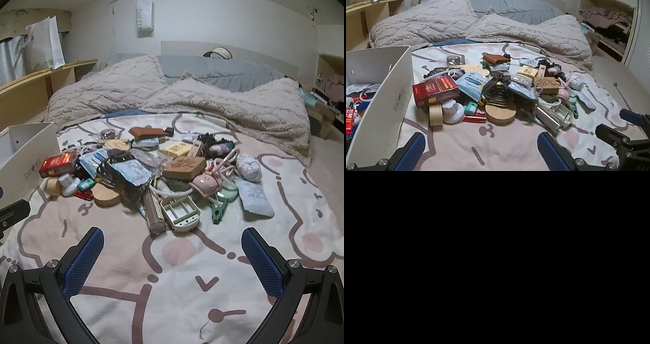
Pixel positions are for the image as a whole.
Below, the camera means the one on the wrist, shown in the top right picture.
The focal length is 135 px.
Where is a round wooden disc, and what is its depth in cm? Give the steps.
Pixel: (500, 113)
Endpoints: (486, 115), (515, 114)
Size in pixels = √((515 − 486)² + (115 − 114)²) = 29 px
Actual size ≈ 6.0 cm
Distance = focal length × actual size ÷ size in pixels = 135 × 6.0 ÷ 29 = 27.9 cm
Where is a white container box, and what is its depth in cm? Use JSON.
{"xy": [393, 98], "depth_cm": 19.8}
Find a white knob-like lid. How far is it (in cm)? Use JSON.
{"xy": [453, 111], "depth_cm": 25.4}
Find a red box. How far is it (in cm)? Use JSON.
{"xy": [436, 91], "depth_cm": 24.3}
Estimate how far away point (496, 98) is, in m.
0.283
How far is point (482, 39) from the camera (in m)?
0.589
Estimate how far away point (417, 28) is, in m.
0.530
